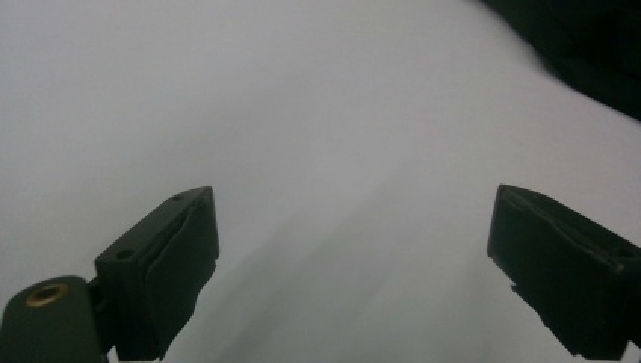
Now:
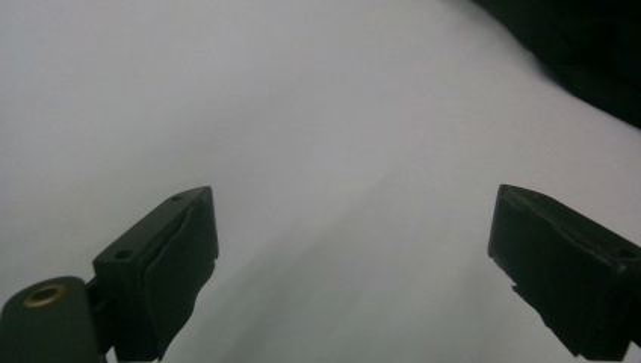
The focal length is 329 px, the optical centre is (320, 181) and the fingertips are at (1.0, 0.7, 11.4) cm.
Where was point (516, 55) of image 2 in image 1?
[514, 48]
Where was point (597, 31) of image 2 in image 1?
[599, 22]
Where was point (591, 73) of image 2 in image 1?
[594, 66]
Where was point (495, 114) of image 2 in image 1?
[493, 111]
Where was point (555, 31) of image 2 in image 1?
[555, 22]
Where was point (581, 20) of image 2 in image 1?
[582, 11]
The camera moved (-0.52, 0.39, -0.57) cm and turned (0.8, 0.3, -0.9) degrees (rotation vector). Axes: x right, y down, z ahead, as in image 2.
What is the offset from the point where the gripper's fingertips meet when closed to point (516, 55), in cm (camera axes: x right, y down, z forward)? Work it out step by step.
In image 1: (514, 48)
Lens distortion: small
Without the rotation = (514, 48) rotated by (-0.8, -0.3, 0.9) degrees = (513, 57)
Disparity in x = 513 − 516 = -3 px, too small to triangulate
Depth ≈ 22.4 cm
Right of the camera ≈ 13.5 cm
Down from the camera ≈ -8.7 cm
Offset = (right, down, depth) − fingertips = (13.5, -8.7, 22.4) − (1.0, 0.7, 11.4) = (12.5, -9.4, 11.0) cm
Would the fingertips close on that exact spot? no
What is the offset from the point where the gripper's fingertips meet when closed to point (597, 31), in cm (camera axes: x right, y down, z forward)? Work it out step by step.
In image 1: (599, 22)
Lens distortion: small
Without the rotation = (599, 22) rotated by (-0.8, -0.3, 0.9) degrees = (597, 33)
Disparity in y = 33 − 31 = 2 px, too small to triangulate
Depth ≈ 19.8 cm
Right of the camera ≈ 16.8 cm
Down from the camera ≈ -9.2 cm
Offset = (right, down, depth) − fingertips = (16.8, -9.2, 19.8) − (1.0, 0.7, 11.4) = (15.8, -9.9, 8.4) cm
Would the fingertips close on that exact spot? no
